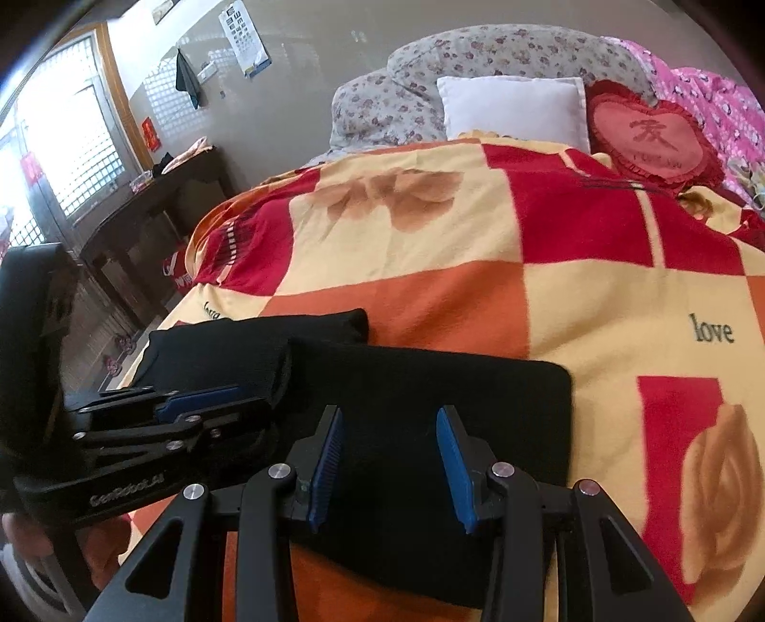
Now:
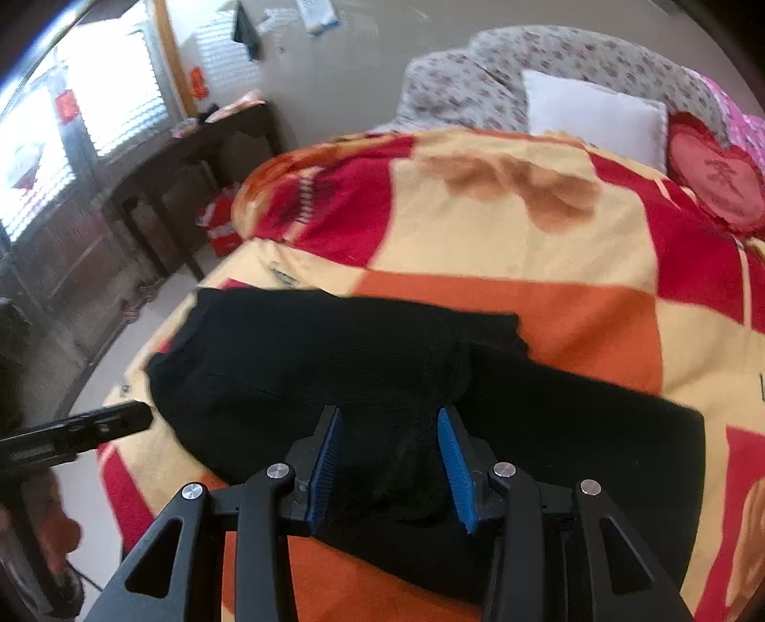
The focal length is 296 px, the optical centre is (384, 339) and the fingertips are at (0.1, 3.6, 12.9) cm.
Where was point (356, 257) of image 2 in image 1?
[266, 287]
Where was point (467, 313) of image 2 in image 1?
[321, 316]
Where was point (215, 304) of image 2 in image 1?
[161, 342]
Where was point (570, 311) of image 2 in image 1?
[420, 296]
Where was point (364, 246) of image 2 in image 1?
[271, 277]
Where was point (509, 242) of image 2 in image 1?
[373, 249]
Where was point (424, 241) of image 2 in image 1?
[312, 264]
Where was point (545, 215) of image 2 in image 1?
[405, 217]
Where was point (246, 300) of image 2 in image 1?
[181, 334]
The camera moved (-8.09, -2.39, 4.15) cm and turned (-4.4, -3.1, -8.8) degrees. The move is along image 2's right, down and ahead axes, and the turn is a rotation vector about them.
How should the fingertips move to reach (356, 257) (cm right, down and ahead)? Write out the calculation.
Same point in image 1: (266, 287)
Lens distortion: too large to triangulate
Estimated depth ≈ 28.0 cm
Right of the camera ≈ -2.7 cm
Down from the camera ≈ -8.1 cm
Offset = (right, down, depth) - fingertips = (-2.7, -8.1, 28.0) - (0.1, 3.6, 12.9) = (-2.8, -11.7, 15.1) cm
Would closing now pinch that exact spot? no
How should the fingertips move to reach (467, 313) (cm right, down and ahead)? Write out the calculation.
Same point in image 1: (321, 316)
Lens distortion: small
Without the rotation = (321, 316) rotated by (4.4, 3.1, 8.8) degrees = (343, 285)
Shift in x = 343 - 467 = -124 px
Pixels from centre = 343 - 384 = -41 px
Depth = (focal length · move right - pixels from centre · move ahead) / shift = (296 · (-8.09) - (-41) · 4.15) / (-124) = (-2394.64 - (-170.15)) / (-124) = -2224.49 / (-124) = 17.9 cm
Right of the camera ≈ 5.2 cm
Down from the camera ≈ -1.7 cm
Offset = (right, down, depth) - fingertips = (5.2, -1.7, 17.9) - (0.1, 3.6, 12.9) = (5.1, -5.3, 5.0) cm
Would closing now pinch that exact spot? no
